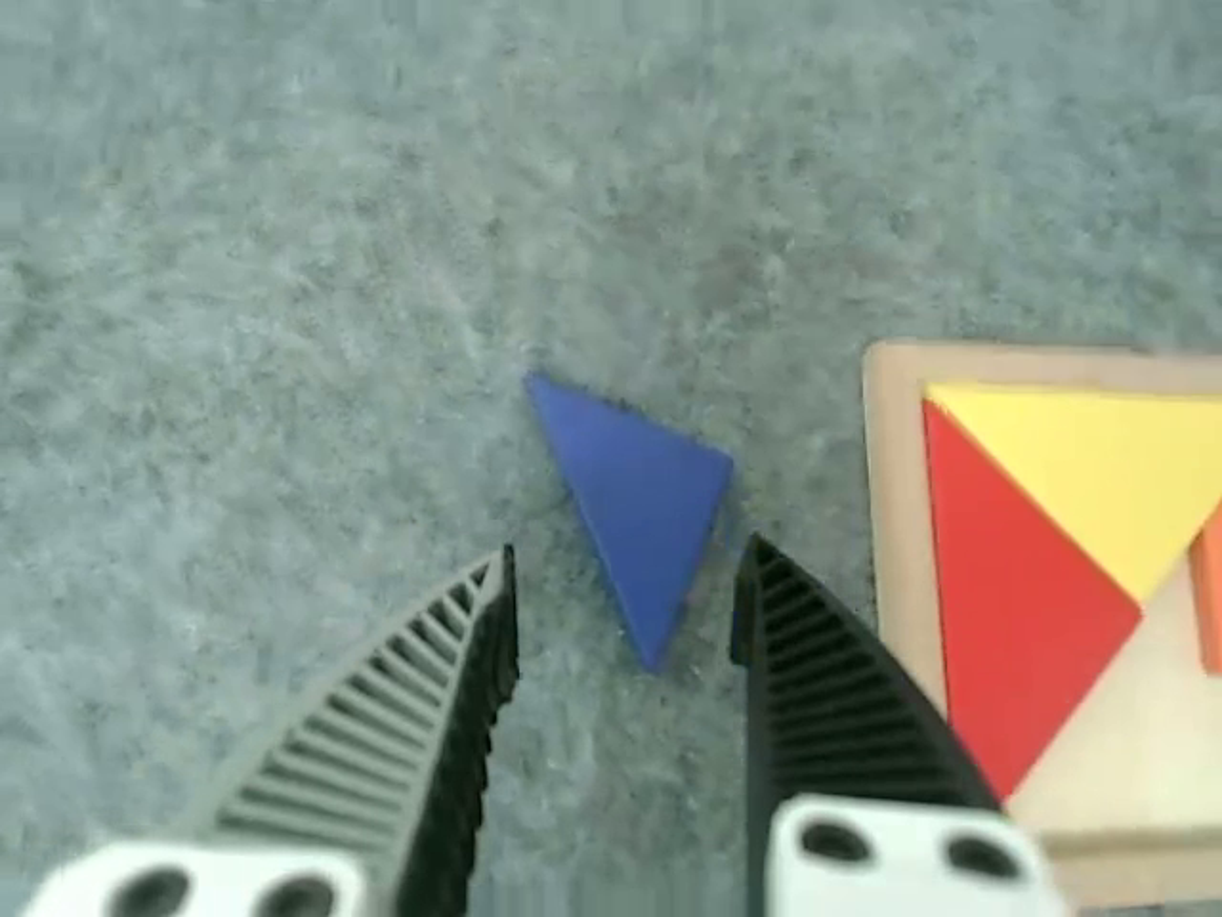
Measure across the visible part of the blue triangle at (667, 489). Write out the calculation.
Physical span ≈ 3.4 cm
Edges: (585, 524), (733, 462)
Span in pixels = √((733 − 585)² + (524 − 462)²) = 160 px
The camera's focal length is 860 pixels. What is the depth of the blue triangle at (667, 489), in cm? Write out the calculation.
Depth = focal length × physical span / span in pixels = 860 × 3.4 / 160 = 18.3 cm
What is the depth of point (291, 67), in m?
0.196
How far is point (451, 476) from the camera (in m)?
0.182
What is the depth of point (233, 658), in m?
0.167
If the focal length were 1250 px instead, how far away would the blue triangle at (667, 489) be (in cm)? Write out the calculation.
Depth = focal length × physical span / span in pixels = 1250 × 3.4 / 160 = 26.6 cm
